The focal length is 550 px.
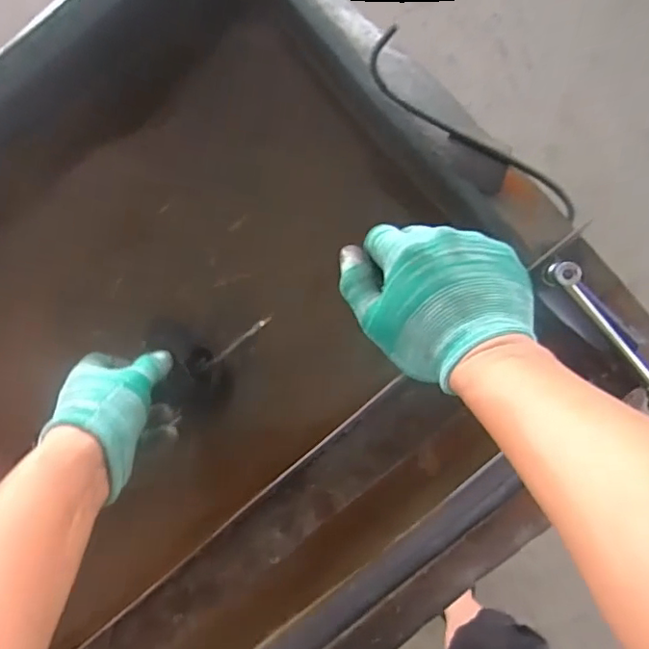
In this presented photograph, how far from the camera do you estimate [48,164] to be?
1.890 ft

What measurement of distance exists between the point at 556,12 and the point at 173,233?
3.217 feet

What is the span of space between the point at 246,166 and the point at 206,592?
1.461ft

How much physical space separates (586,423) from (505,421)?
0.144ft

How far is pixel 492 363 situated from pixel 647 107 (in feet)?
3.566

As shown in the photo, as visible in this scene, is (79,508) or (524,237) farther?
(524,237)

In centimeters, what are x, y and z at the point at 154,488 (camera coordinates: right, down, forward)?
(-18.2, 17.6, 58.4)

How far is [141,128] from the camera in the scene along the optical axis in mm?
600

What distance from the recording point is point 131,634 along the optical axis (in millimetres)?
428

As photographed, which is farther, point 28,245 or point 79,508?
point 28,245

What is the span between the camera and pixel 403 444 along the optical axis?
0.420 m

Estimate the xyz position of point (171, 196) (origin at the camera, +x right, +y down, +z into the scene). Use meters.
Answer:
(-0.174, -0.146, 0.622)

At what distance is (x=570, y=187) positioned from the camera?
1.227 m

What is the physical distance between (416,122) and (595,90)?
36.27 inches

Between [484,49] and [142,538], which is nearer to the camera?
[142,538]

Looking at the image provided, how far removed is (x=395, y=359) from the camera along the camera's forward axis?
371mm

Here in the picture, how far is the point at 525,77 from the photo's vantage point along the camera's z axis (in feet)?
3.954

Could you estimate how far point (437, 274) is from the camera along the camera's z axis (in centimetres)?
34.4

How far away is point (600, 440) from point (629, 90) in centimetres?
113.8

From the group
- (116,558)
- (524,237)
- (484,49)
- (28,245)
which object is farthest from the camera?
(484,49)

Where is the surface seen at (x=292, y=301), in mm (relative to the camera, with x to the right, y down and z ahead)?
(-38, -27, 646)

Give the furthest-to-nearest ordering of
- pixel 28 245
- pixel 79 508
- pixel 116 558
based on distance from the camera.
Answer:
pixel 28 245, pixel 116 558, pixel 79 508

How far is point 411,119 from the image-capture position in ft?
1.440
